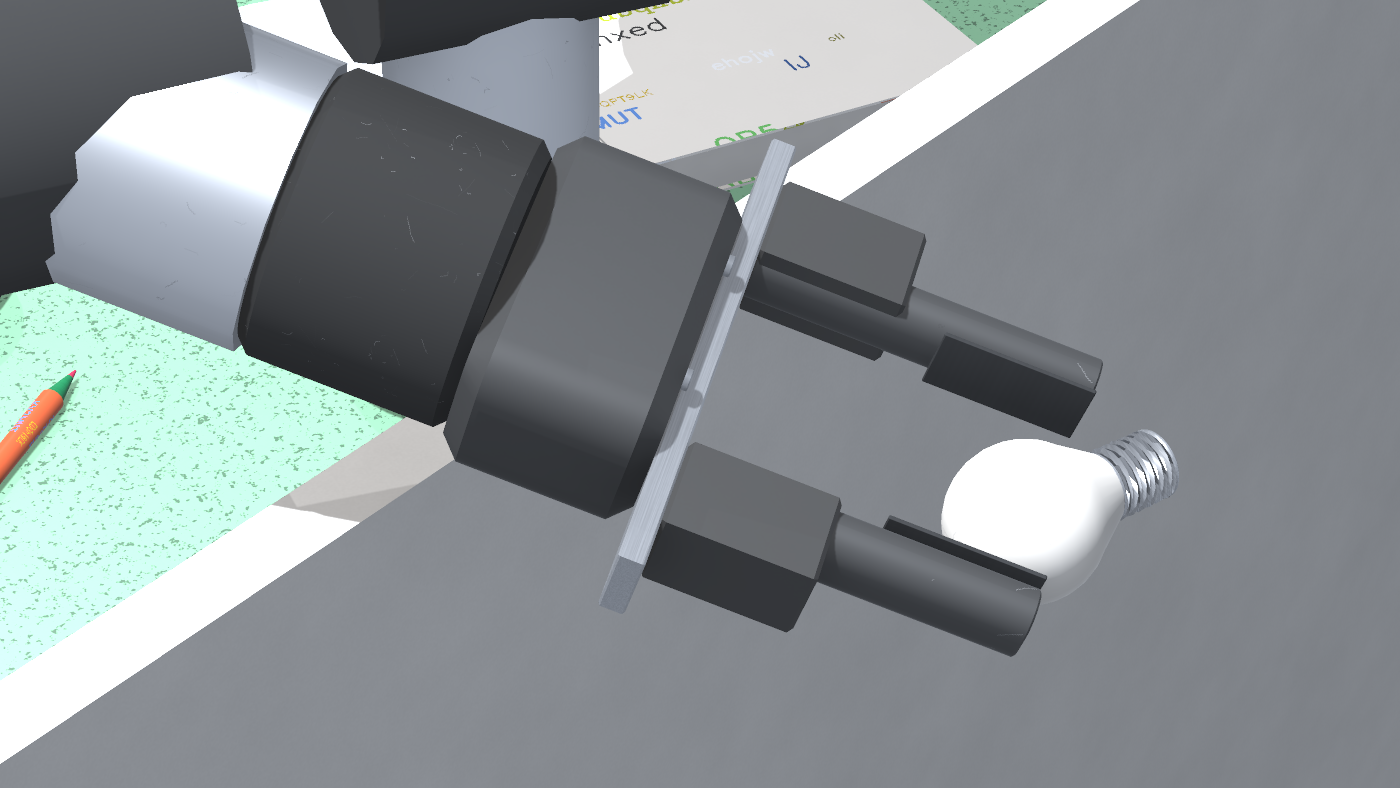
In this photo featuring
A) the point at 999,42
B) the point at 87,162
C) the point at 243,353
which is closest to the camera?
the point at 87,162

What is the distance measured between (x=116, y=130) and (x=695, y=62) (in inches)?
20.57

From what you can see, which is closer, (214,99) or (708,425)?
(214,99)

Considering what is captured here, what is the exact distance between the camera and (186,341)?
1091 mm

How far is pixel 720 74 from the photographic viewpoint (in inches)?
47.11

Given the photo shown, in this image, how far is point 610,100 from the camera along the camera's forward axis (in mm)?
1181

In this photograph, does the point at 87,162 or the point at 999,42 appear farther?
the point at 999,42

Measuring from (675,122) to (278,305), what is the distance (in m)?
0.476

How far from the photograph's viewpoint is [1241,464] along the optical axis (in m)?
1.150

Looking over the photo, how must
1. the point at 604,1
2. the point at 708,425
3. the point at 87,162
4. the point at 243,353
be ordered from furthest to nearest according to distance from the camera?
the point at 243,353, the point at 604,1, the point at 708,425, the point at 87,162

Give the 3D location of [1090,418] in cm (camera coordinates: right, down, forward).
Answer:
(12.1, 0.8, 104.0)

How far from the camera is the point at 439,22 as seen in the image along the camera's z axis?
974 mm

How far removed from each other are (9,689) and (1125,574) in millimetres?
492

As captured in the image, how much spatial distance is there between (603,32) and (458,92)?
220 mm

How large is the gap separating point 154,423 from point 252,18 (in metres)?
0.218

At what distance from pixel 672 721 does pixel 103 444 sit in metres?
0.238

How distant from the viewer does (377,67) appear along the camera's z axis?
1.214 metres

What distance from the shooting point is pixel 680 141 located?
1159mm

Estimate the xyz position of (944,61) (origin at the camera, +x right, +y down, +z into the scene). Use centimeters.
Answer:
(8.8, -12.0, 120.6)

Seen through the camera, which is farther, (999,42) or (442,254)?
(999,42)

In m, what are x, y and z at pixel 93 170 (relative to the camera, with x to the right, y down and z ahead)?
(-0.127, -0.047, 0.700)

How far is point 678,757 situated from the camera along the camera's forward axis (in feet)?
3.001

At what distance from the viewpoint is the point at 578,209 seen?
0.726 metres
